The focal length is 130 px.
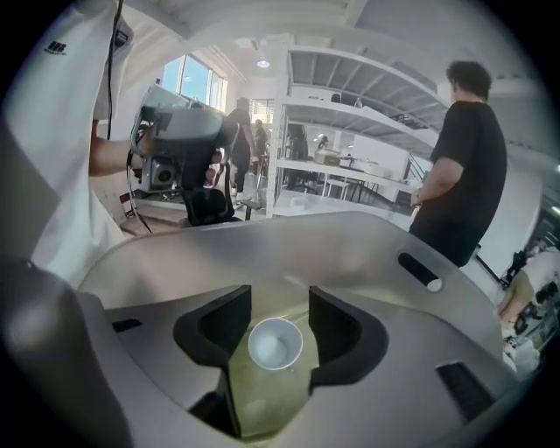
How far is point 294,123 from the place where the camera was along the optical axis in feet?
3.990

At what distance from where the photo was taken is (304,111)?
32.90 inches

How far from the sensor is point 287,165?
2.871 ft

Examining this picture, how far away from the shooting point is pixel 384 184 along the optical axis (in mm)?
826

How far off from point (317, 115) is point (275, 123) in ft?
1.497

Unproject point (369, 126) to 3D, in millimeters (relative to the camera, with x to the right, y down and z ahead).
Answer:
(791, -824, 849)

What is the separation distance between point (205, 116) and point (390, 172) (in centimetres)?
130.0

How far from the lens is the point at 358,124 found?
2.977ft

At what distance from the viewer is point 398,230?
6.64 inches

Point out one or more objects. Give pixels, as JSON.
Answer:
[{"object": "cup", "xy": [274, 345]}, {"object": "basket", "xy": [367, 241]}]

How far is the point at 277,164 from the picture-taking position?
2.832 feet

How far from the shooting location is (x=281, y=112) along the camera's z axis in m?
0.715

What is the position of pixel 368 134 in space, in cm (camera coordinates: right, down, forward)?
(99.0, -95.6, 110.8)
